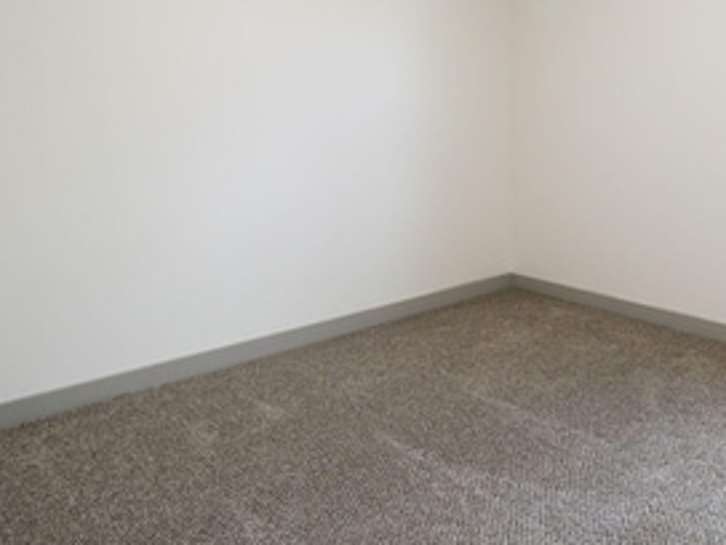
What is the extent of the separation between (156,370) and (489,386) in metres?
1.31

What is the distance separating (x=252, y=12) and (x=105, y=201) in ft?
3.16

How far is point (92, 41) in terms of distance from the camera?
278 cm

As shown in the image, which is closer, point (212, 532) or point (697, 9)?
point (212, 532)

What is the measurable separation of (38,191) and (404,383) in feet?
4.86

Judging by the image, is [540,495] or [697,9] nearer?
[540,495]

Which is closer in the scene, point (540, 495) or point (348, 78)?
point (540, 495)

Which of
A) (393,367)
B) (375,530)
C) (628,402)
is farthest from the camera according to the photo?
(393,367)

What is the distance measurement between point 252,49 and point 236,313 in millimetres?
1144

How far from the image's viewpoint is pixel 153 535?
2076 millimetres

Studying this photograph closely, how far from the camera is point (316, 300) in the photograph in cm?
346

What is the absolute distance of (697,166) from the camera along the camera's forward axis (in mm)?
2912

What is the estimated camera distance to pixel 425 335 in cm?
344

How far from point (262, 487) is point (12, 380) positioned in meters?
1.11

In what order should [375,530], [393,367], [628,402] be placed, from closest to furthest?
1. [375,530]
2. [628,402]
3. [393,367]

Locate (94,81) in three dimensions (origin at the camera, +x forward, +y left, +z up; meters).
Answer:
(2.81, 0.94, 0.73)

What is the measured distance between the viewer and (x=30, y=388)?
2.90m

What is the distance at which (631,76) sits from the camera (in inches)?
124

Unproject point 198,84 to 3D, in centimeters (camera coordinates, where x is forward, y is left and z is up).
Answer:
(301, 63, 79)

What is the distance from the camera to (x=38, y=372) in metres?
2.90

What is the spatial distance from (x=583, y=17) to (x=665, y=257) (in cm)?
137

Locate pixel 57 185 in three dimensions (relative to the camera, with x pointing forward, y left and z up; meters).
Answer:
(2.83, 1.03, 0.34)

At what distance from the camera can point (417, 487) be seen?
2.12 metres
